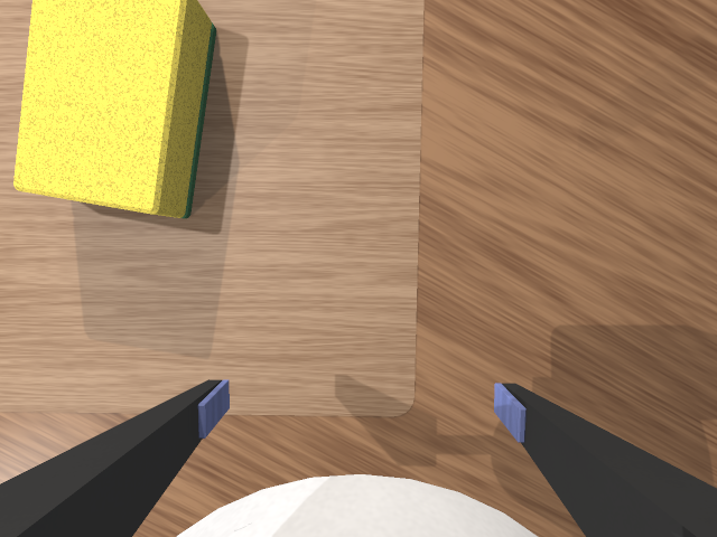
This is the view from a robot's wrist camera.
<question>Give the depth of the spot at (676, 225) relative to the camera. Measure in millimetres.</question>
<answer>214 mm</answer>
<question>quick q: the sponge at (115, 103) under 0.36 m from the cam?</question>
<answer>yep</answer>
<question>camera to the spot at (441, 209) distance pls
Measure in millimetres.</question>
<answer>213 mm</answer>
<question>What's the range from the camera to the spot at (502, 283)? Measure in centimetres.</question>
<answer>21.6 cm</answer>
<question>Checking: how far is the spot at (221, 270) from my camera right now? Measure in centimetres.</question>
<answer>21.6 cm</answer>
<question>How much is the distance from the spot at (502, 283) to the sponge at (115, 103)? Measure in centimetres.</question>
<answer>22.8 cm</answer>
